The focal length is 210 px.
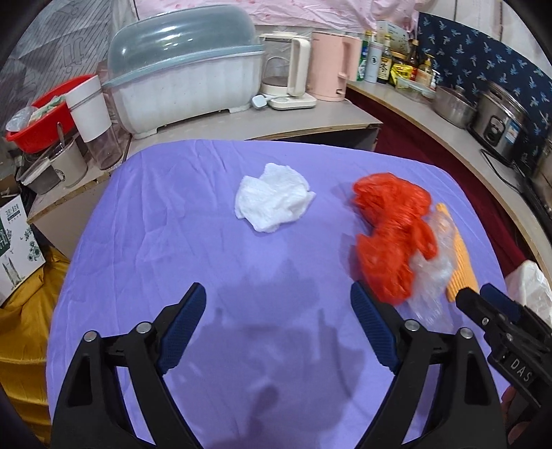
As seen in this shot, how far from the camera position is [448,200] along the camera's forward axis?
294 mm

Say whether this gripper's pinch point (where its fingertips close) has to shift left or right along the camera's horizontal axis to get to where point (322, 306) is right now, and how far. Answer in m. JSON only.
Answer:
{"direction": "right", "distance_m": 0.042}

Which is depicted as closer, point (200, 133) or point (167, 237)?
point (167, 237)

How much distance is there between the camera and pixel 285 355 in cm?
15.4

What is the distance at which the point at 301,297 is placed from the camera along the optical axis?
188 millimetres

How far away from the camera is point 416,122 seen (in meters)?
0.45

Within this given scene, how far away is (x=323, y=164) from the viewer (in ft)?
1.02

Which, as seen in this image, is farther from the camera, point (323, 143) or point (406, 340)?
point (323, 143)

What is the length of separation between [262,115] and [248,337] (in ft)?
1.63

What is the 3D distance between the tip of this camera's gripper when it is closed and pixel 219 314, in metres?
0.08

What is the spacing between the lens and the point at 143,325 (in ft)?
0.22

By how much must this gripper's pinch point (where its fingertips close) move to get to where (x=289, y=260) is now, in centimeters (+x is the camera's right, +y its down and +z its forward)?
(1.3, 0.2, 8.1)

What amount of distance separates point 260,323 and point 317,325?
1.99 inches

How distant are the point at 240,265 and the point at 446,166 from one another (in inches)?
24.04

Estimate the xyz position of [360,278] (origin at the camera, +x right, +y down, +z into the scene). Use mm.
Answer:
(86, 56, 202)

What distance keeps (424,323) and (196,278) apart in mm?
243

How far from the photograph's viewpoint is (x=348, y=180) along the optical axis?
293 millimetres

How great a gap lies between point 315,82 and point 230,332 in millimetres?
699

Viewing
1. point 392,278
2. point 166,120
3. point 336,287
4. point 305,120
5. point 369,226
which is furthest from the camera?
point 305,120

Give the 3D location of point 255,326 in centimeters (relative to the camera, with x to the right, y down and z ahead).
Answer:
(-1.8, 8.9, 16.8)

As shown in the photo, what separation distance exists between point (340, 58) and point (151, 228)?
2.175 feet

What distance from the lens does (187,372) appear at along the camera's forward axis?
135 millimetres

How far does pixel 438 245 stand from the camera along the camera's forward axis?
157 millimetres

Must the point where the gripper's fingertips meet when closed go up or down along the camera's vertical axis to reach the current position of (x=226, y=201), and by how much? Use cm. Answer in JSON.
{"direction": "up", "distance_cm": 6.2}

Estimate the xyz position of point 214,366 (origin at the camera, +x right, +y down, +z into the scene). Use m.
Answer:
(-0.052, 0.118, 0.142)

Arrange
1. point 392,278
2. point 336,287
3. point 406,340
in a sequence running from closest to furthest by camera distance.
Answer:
point 406,340
point 392,278
point 336,287

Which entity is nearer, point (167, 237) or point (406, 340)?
point (406, 340)
